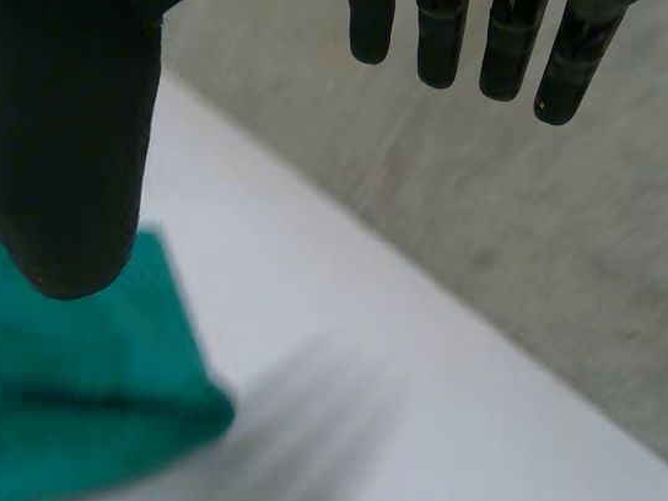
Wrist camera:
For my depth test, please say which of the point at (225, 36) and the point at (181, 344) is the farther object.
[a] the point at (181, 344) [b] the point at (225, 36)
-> b
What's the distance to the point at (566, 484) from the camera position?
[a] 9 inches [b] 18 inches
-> b
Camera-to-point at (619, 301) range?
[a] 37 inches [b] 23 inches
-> b
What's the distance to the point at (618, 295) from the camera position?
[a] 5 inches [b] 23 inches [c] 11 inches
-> b
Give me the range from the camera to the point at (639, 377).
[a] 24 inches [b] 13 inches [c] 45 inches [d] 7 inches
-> a
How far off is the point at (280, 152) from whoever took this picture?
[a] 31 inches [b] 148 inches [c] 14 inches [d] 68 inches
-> a
